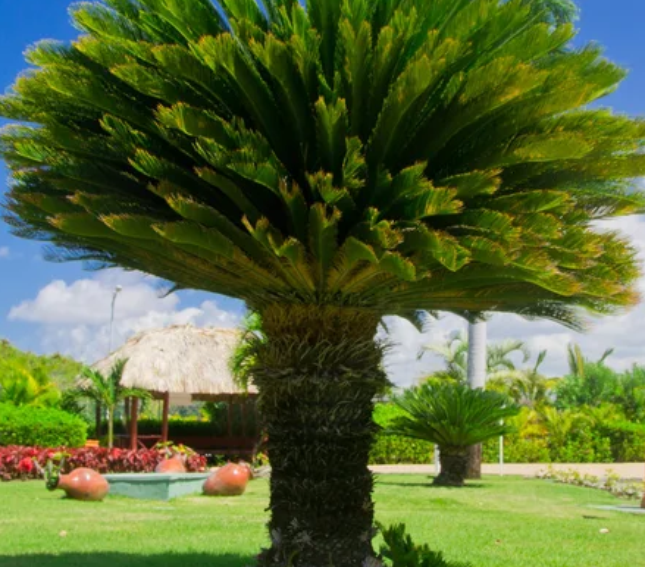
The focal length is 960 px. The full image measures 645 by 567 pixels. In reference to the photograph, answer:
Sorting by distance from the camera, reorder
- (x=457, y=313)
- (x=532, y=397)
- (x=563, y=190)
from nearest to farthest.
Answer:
(x=563, y=190), (x=457, y=313), (x=532, y=397)

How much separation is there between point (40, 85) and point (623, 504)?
46.1 ft

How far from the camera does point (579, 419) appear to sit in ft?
107

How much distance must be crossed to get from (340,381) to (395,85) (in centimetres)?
231

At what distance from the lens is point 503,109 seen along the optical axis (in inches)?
282

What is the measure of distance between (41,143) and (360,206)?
2.61 meters

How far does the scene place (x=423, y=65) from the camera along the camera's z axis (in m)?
6.37

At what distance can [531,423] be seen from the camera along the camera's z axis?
34569mm

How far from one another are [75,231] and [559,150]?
139 inches

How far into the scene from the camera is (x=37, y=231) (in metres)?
8.34

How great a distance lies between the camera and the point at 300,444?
24.3 feet

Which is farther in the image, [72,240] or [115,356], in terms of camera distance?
[115,356]

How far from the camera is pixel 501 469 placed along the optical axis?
2575 centimetres

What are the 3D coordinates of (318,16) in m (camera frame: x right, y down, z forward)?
(-0.03, -1.95, 6.93)

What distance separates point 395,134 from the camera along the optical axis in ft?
23.1

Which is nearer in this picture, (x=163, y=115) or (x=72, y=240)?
(x=163, y=115)

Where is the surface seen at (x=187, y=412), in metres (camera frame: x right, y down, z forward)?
(-9.94, 9.44, 70.67)

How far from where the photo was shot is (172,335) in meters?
29.9

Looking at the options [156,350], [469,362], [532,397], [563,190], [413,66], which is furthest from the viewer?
[532,397]

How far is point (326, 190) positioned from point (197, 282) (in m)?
2.27

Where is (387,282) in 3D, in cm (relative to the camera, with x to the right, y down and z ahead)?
(49, -1, 733)

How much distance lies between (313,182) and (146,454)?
17898mm

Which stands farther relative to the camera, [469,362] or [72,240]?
[469,362]
